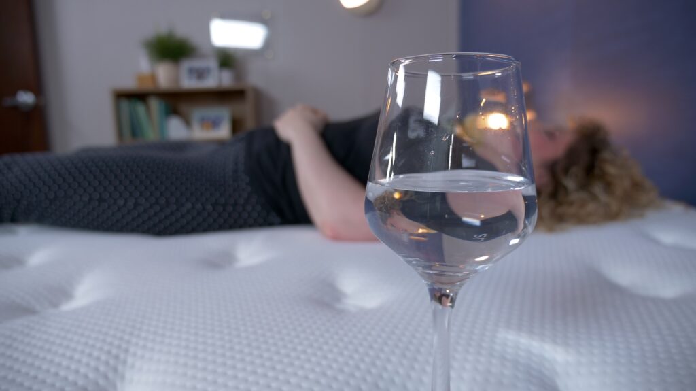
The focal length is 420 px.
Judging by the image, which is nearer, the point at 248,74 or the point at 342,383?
the point at 342,383

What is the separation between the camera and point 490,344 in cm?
44

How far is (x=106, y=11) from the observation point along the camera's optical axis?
9.34 feet

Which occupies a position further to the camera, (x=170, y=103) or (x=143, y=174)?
(x=170, y=103)

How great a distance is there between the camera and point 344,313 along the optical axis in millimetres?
519

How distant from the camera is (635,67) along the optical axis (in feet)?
4.00

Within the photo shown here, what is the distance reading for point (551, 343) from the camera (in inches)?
17.5

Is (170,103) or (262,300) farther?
(170,103)

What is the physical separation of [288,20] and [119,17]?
1.14m

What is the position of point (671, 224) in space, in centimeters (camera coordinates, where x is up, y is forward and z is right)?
(-6, 93, 72)

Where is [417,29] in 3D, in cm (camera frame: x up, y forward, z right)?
(111, 281, 47)

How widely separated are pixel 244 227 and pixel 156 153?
0.37 metres

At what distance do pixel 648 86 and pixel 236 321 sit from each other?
1281 mm

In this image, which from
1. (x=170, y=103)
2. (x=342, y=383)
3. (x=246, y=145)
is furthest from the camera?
(x=170, y=103)

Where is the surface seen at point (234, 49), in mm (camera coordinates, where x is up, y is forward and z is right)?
(1010, 2914, -786)

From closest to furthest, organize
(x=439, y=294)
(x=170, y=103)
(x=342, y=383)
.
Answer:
(x=439, y=294) < (x=342, y=383) < (x=170, y=103)

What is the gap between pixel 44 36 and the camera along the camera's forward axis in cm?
283

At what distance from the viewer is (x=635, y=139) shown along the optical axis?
1290 millimetres

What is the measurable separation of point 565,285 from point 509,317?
0.52ft

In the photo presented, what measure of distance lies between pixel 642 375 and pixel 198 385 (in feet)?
1.33

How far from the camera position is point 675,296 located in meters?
0.57

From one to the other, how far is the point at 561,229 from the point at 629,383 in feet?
2.25

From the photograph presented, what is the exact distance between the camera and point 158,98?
271 cm
